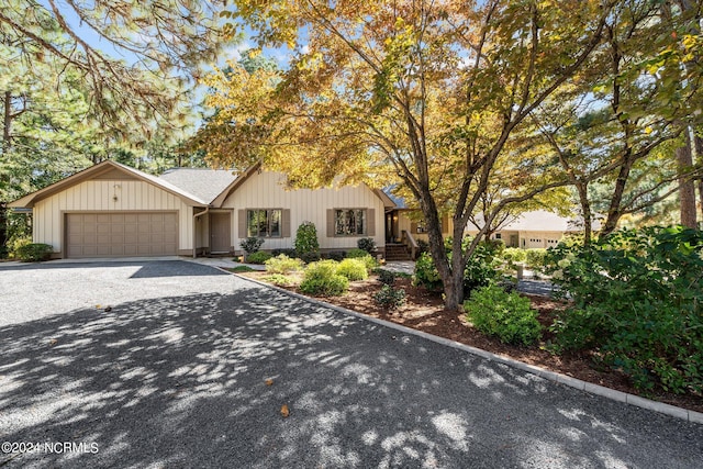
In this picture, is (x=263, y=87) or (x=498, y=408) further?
(x=263, y=87)

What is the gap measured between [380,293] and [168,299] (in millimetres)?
4669

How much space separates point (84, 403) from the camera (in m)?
2.78

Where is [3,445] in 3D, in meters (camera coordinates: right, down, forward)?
(-2.52, 1.53, 2.24)

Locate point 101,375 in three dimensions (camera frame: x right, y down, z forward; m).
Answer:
(-2.68, 1.51, 3.33)

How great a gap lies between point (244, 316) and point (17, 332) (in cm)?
321

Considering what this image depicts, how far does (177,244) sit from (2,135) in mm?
10770

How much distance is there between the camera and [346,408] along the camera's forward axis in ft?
9.01

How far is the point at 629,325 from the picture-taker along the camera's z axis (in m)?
3.02

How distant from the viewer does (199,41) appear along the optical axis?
19.9 ft

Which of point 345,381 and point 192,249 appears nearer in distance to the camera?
point 345,381

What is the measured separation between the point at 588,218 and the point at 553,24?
11.8ft

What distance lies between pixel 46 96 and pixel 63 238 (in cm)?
958

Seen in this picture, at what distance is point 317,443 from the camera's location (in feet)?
7.54

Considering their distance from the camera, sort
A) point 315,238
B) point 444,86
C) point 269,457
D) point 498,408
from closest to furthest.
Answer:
point 269,457 → point 498,408 → point 444,86 → point 315,238

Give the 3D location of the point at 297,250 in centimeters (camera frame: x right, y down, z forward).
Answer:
(-245, 74, 1397)

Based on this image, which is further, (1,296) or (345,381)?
(1,296)

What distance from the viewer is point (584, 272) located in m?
3.44

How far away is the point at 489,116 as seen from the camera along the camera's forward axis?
19.0 ft

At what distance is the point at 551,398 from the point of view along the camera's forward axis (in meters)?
2.98

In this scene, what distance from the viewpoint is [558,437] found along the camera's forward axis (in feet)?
7.88

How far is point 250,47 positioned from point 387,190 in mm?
14050

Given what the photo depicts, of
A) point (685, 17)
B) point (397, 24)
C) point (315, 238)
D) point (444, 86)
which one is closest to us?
point (685, 17)
